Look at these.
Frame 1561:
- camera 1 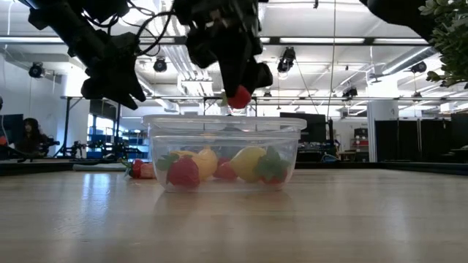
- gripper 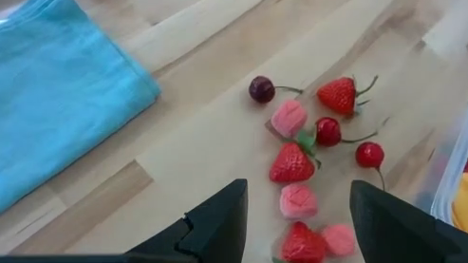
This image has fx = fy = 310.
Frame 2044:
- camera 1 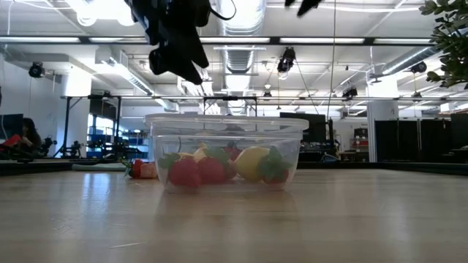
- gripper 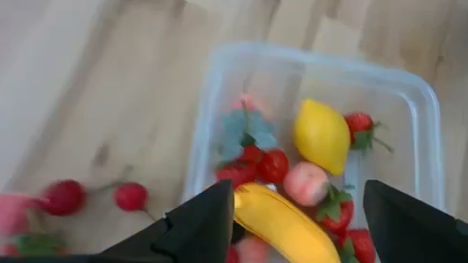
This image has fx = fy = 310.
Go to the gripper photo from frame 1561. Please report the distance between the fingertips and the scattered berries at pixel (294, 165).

12.7 cm

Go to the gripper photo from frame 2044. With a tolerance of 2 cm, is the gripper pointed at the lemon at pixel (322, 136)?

No

